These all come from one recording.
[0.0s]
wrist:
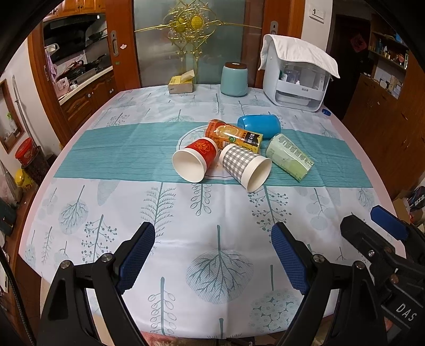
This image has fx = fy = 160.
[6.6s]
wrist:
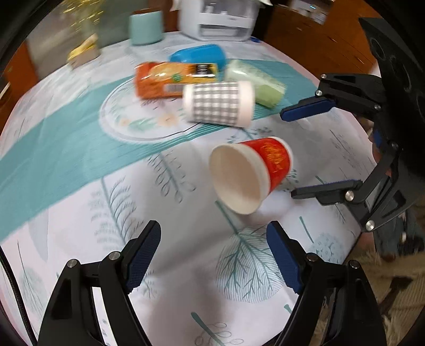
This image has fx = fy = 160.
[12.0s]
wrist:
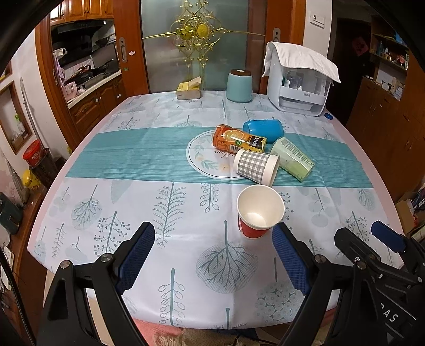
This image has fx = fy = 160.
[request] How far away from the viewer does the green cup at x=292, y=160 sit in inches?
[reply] 13.0 inches.
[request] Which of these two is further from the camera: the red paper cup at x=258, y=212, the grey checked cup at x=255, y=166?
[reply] The grey checked cup.
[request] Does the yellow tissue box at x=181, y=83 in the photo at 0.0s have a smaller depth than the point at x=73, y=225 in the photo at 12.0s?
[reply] Nope.
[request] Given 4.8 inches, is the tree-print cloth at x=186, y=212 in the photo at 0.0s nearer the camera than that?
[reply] Nope.
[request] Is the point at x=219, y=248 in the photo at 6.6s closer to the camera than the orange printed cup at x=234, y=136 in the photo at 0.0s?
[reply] Yep.
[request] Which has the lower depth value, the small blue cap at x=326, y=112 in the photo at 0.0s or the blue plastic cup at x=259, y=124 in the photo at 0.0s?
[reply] The blue plastic cup.
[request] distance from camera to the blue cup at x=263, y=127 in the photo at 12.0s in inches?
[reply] 15.8 inches.
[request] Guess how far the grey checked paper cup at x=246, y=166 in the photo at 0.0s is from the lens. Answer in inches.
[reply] 10.7 inches.
